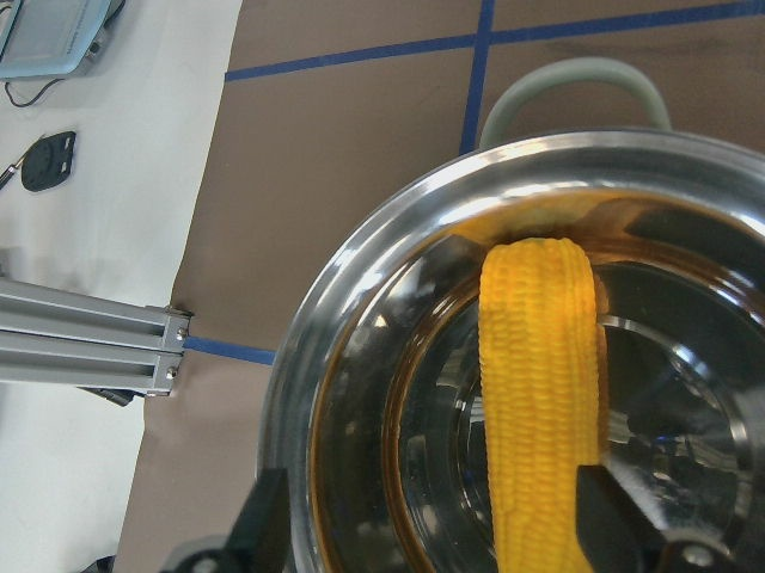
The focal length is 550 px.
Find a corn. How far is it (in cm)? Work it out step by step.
Pixel: (538, 328)
Edges: (484, 407), (598, 404)
Size in the image = √((598 − 484)² + (407 − 404)²) = 114 px
True size ≈ 4.3 cm
Distance from the camera = focal length × true size / size in the image = 550 × 4.3 / 114 = 20.7 cm
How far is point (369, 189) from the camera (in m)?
0.391
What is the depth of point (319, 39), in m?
0.442
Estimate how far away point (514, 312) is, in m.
0.219
